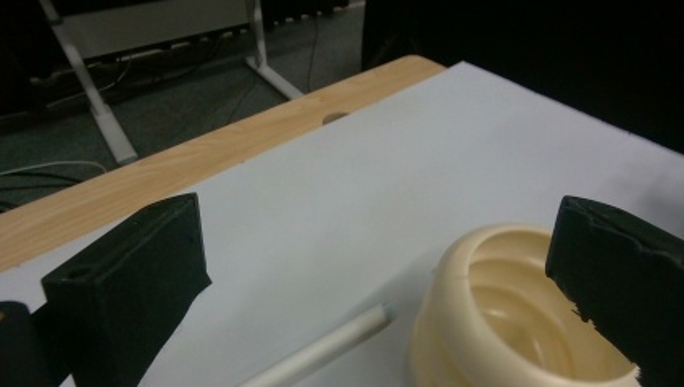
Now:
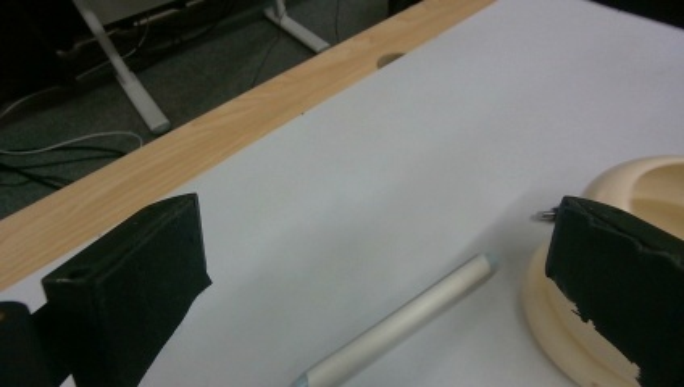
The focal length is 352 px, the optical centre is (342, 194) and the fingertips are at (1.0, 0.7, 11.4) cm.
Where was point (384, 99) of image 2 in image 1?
[320, 154]
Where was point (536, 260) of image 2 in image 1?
[421, 313]
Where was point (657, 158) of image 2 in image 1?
[507, 224]
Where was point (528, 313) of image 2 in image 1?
[410, 362]
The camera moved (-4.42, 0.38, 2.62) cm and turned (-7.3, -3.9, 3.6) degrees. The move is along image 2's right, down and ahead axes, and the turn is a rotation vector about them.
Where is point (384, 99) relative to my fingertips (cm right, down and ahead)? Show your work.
Same point in image 1: (320, 154)
Lens distortion: small
Without the rotation = (320, 154) rotated by (7.3, 3.9, -3.6) degrees = (340, 109)
Disparity in x = 340 - 384 = -44 px
Pixels from centre = 340 - 342 = -2 px
Depth = (focal length * move right - pixels from centre * move ahead) / disparity = (352 * (-4.42) - (-2) * 2.62) / (-44) = (-1555.84 - (-5.24)) / (-44) = -1550.6 / (-44) = 35.2 cm
Right of the camera = (x - centre x) * depth / focal length = (384 - 342) * 35.2 / 352 = 4.2 cm
Down from the camera = (y - centre y) * depth / focal length = (99 - 194) * 35.2 / 352 = -9.5 cm
Offset = (right, down, depth) - fingertips = (4.2, -9.5, 35.2) - (1.0, 0.7, 11.4) = (3.2, -10.2, 23.8) cm
Between the fingers? no
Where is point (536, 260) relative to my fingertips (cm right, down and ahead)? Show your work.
Same point in image 1: (421, 313)
Lens distortion: small
Without the rotation = (421, 313) rotated by (7.3, 3.9, -3.6) degrees = (449, 261)
Disparity in x = 449 - 536 = -87 px
Pixels from centre = 449 - 342 = 107 px
Depth = (focal length * move right - pixels from centre * move ahead) / disparity = (352 * (-4.42) - 107 * 2.62) / (-87) = (-1555.84 - 280.34) / (-87) = -1836.18 / (-87) = 21.1 cm
Right of the camera: about 11.8 cm
Down from the camera: about 4.0 cm
Offset = (right, down, depth) - fingertips = (11.8, 4.0, 21.1) - (1.0, 0.7, 11.4) = (10.8, 3.3, 9.7) cm
Between the fingers? no
